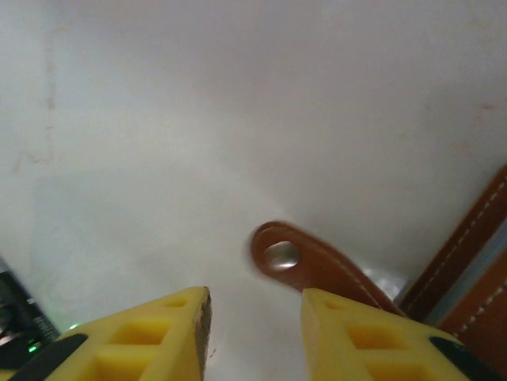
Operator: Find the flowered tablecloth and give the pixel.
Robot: I don't see any flowered tablecloth in this image.
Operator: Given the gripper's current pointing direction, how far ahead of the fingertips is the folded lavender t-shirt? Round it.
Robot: I don't see a folded lavender t-shirt.
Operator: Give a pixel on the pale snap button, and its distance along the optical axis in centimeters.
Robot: 282,254, 11 centimetres
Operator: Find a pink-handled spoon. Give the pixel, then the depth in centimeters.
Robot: I can't spot any pink-handled spoon.
